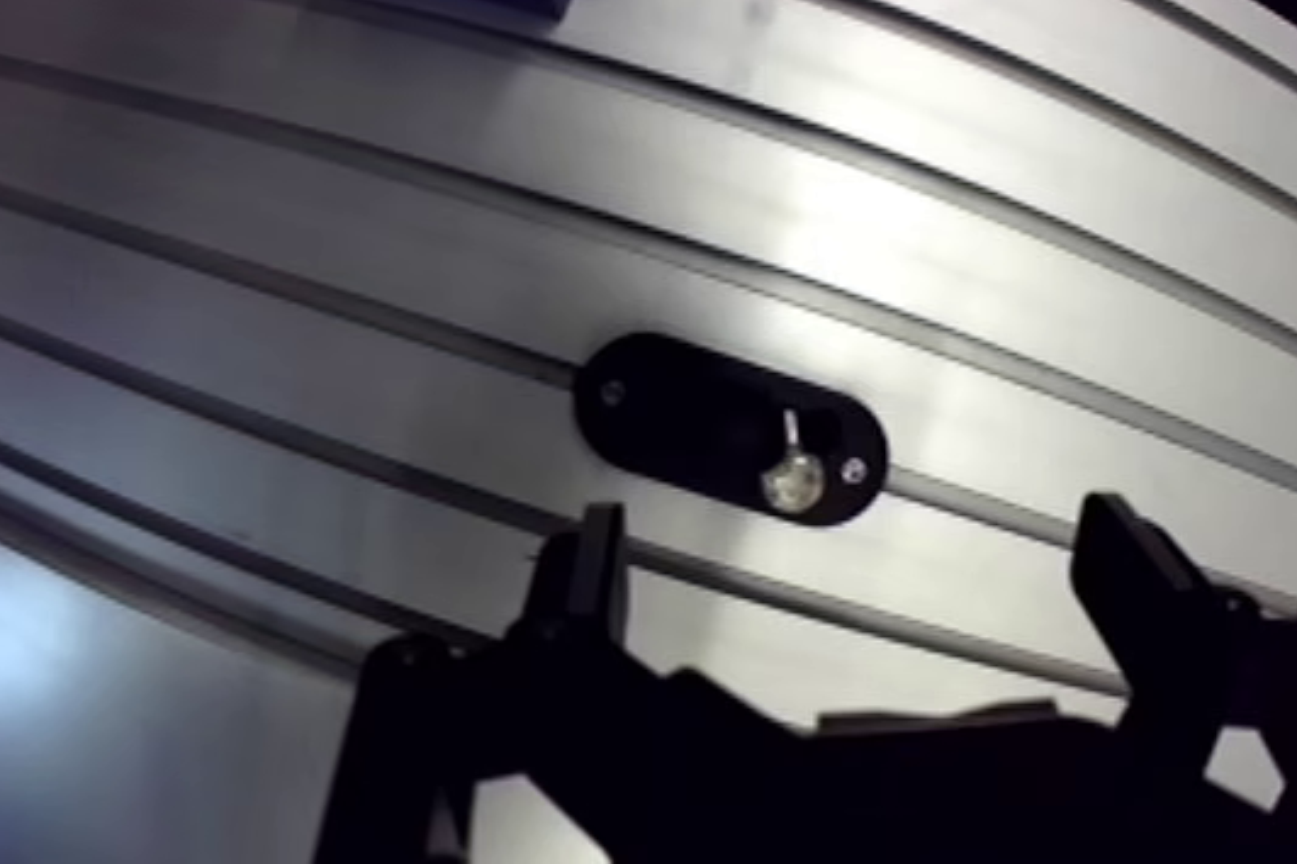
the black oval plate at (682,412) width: 44 mm.
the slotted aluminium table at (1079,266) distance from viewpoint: 303 mm.
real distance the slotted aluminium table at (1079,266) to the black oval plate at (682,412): 147 mm.
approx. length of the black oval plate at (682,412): 106 mm.
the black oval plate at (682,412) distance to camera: 297 mm.
